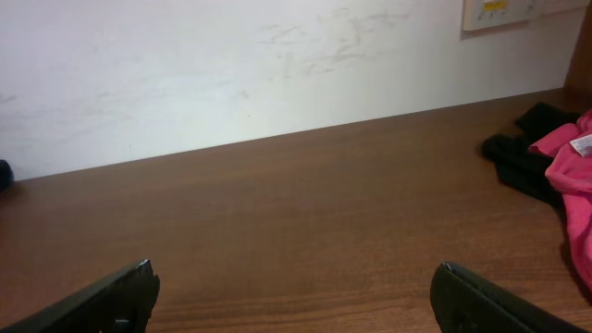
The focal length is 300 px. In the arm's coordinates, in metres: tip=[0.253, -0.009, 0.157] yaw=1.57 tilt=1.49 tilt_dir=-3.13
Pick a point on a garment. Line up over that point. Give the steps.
Garment: at (568, 174)
Where the gripper would land: below the picture
Offset right in the picture ≈ 0.287 m
Offset up in the picture ≈ 0.224 m
Picture right, in the arm's axes = (cos(yaw), sin(yaw)) = (cos(1.57), sin(1.57)) = (0.001, 1.000)
Picture up, in the arm's axes = (-sin(yaw), cos(yaw)) = (-1.000, 0.001)
Move = offset right × picture right + offset up × picture up = 0.287 × (0.001, 1.000) + 0.224 × (-1.000, 0.001) = (-0.224, 0.287) m
Target = tip + move = (0.253, -0.009) + (-0.224, 0.287) = (0.029, 0.278) m
Distance to move = √((-0.224)² + 0.287²) = 0.364 m
Lined up before the move (within 0.02 m)? 0.364 ≥ 0.02, so no
